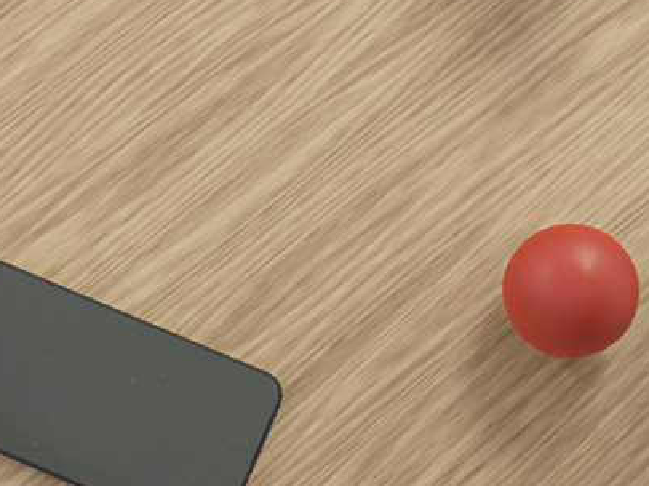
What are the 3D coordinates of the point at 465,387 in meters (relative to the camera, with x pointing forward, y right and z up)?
(0.558, 0.061, -0.063)

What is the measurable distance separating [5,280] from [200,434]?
4.24 inches

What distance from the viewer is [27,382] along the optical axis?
1.776 feet

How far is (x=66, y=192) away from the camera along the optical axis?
1.883 feet

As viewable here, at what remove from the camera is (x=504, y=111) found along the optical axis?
0.595 m

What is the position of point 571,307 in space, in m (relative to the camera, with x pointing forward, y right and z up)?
(0.516, 0.098, -0.026)

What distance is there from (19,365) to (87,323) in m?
0.033

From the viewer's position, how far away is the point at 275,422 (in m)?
0.550

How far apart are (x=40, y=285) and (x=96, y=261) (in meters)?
0.027

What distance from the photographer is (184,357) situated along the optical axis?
54.8 centimetres

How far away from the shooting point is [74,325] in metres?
0.549

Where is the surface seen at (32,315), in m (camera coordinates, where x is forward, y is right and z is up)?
(0.549, -0.125, -0.031)

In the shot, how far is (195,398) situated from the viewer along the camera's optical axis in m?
0.543

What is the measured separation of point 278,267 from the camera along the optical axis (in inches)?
22.41

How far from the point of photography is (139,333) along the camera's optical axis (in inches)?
21.64
